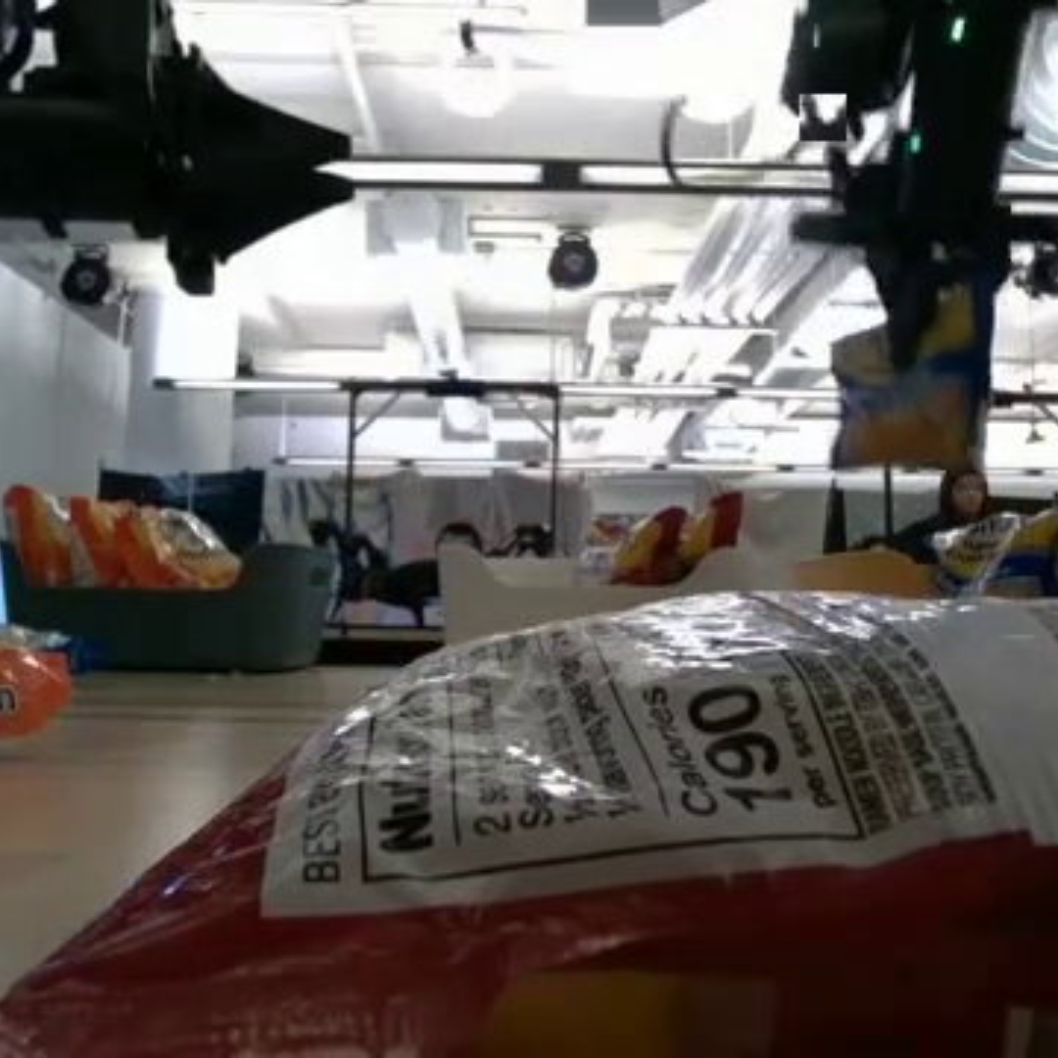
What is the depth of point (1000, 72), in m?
0.53
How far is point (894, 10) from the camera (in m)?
0.56
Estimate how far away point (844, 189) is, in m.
0.61
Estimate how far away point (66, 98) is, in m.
0.43
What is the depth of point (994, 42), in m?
0.52
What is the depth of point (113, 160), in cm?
43.1
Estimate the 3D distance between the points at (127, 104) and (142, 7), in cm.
3.9
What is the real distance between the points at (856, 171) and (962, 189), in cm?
7.6
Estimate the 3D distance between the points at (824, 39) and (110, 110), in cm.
41.6
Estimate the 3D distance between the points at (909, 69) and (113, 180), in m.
0.46
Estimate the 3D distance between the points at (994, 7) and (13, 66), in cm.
50.6
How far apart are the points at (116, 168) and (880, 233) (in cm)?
40.0
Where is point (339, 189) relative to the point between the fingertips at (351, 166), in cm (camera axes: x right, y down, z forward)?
-0.8, 0.7, 1.2
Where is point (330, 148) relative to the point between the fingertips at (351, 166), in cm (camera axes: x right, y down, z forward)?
-0.6, 0.0, -2.2
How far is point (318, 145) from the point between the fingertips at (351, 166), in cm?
2.7
